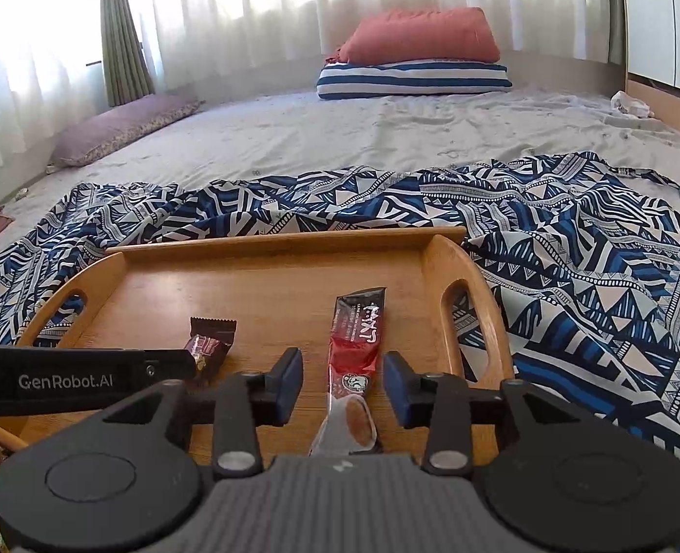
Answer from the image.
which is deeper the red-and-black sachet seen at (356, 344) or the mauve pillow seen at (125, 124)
the mauve pillow
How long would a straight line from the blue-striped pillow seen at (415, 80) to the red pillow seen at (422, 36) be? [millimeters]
175 mm
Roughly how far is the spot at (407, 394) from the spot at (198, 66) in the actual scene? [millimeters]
1767 mm
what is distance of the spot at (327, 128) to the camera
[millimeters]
744 mm
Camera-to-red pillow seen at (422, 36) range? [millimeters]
961 mm
